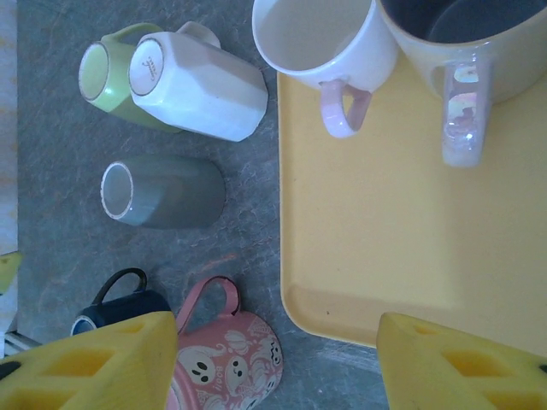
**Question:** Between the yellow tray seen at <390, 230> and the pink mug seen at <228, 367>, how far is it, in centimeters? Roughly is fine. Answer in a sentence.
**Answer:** The distance separating the pink mug seen at <228, 367> and the yellow tray seen at <390, 230> is roughly 17 centimeters.

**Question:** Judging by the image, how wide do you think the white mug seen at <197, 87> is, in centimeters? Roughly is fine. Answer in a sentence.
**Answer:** Edge to edge, the white mug seen at <197, 87> spans 8 centimeters.

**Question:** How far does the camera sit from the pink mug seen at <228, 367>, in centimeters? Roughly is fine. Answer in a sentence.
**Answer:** The camera is separated from the pink mug seen at <228, 367> by 27 centimeters.

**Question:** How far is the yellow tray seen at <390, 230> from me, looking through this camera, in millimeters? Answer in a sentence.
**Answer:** Measured from the camera, the yellow tray seen at <390, 230> is 266 millimeters away.

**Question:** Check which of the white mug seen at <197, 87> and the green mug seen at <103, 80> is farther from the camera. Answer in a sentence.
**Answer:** Of the pair the white mug seen at <197, 87> and the green mug seen at <103, 80>, the one farther out is the green mug.

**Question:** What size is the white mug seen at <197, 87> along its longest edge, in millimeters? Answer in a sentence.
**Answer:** The estimate for the length of the white mug seen at <197, 87> is 124 millimeters.

